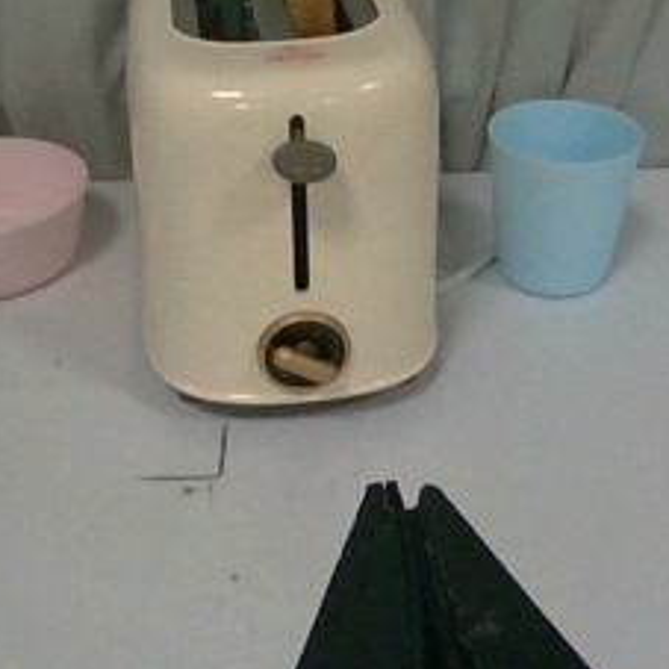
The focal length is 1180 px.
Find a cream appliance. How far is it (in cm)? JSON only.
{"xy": [281, 142], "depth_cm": 44.8}
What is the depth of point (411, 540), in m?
0.09
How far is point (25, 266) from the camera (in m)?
0.60
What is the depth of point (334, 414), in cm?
51.9
